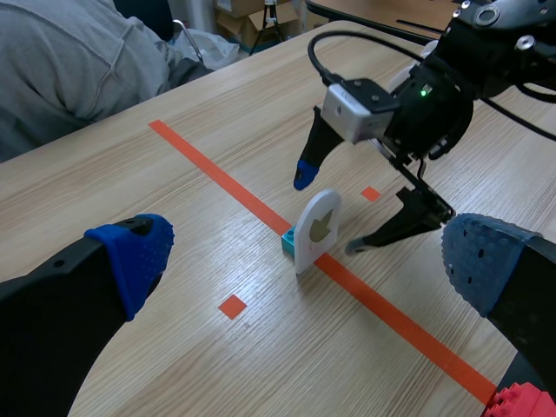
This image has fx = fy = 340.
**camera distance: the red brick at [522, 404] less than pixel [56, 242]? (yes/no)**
Yes.

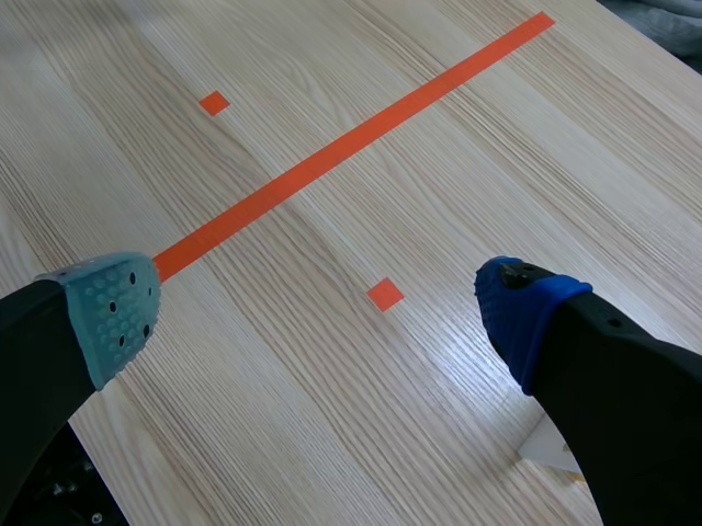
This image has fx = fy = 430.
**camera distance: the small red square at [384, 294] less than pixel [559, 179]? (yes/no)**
Yes.

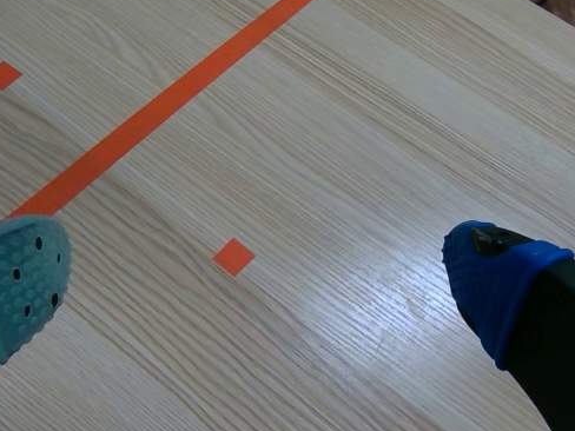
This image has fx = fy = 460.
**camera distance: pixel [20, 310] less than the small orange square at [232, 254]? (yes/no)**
Yes.

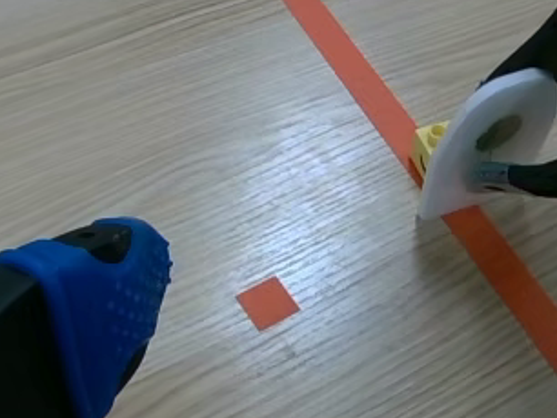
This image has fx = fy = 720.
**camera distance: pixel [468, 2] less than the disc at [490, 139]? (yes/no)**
No.

